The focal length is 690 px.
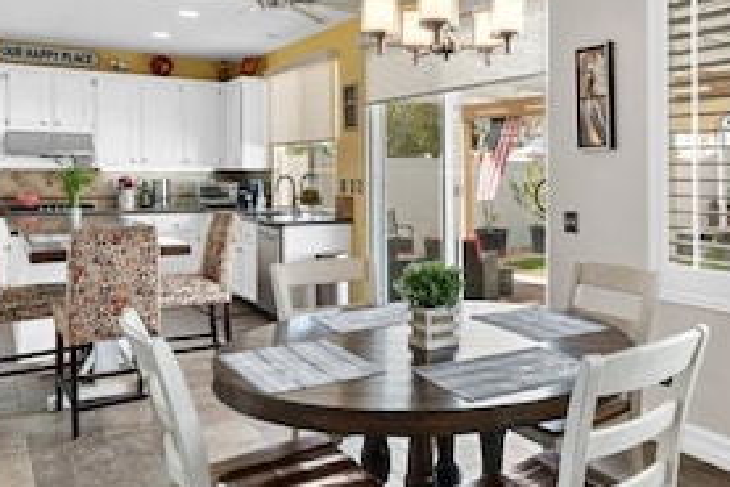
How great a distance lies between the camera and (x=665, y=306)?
317 cm

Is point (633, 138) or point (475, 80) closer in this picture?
point (633, 138)

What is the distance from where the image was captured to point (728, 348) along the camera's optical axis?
9.33ft

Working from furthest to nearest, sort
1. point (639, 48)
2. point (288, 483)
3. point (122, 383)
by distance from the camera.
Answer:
1. point (122, 383)
2. point (639, 48)
3. point (288, 483)

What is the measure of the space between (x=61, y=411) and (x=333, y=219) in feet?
8.49

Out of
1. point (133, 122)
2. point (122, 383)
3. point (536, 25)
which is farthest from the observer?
point (133, 122)

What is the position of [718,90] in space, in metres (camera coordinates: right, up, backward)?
(1.56, 0.67, -2.76)

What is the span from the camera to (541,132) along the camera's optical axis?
12.9 feet

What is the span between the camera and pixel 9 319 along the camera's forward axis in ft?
14.5

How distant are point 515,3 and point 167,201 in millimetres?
6632

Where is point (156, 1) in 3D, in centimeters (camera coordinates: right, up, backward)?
(-151, 187, -557)

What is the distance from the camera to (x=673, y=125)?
301 centimetres

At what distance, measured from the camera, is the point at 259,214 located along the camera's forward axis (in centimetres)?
699

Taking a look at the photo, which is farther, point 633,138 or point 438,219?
point 438,219

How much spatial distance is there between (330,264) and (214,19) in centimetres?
393

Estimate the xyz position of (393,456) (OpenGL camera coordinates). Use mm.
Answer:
(173, -962, -3344)

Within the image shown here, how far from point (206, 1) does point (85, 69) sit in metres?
2.82

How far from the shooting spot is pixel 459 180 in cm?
486

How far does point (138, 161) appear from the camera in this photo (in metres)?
7.98

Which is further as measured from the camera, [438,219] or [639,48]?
[438,219]

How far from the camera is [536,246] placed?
4186mm

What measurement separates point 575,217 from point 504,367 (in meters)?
1.96

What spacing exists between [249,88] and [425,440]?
5.91 m
